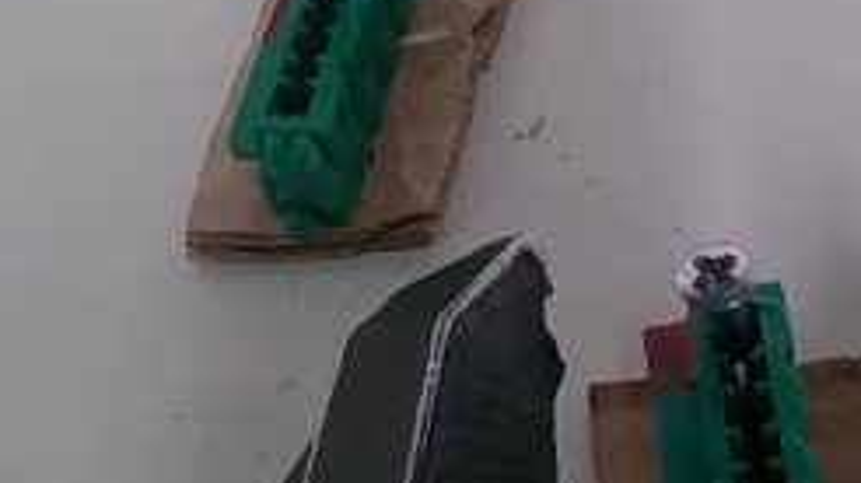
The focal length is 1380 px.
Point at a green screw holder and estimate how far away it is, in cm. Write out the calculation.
Pixel: (313, 103)
Edges: (282, 6), (402, 46)
Apparent size = √((402 - 282)² + (46 - 6)²) = 126 px
True size ≈ 1.2 cm
Depth = focal length × true size / apparent size = 1380 × 1.2 / 126 = 13.1 cm
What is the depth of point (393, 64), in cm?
13.5
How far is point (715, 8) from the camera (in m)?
0.141
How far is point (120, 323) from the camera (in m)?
0.123
